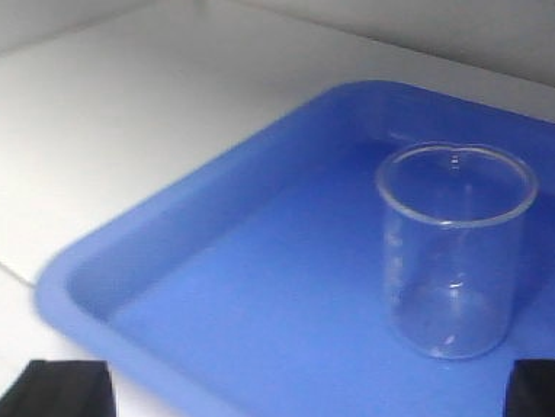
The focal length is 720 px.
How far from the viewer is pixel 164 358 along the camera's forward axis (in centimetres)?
29.9

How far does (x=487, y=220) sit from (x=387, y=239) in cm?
4.7

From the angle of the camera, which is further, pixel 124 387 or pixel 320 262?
pixel 320 262

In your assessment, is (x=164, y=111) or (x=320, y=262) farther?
(x=164, y=111)

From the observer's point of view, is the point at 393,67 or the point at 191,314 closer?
the point at 191,314

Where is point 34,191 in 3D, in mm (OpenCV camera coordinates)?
(-137, -10, 414)

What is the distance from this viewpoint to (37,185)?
0.42 metres

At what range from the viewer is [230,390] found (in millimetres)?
283

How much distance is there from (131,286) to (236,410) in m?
0.10

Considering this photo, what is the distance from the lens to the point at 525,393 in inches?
4.03

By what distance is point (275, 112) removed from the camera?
0.48 meters

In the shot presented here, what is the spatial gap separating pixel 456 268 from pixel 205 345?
11.1cm

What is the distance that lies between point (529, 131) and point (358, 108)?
10.1cm

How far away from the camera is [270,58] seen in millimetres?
553

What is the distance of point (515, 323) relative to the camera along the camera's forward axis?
30.7cm

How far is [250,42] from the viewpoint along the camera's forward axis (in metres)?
0.58

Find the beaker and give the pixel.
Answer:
[454, 249]

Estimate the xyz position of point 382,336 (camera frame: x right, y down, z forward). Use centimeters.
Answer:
(4.5, 5.5, 30.4)
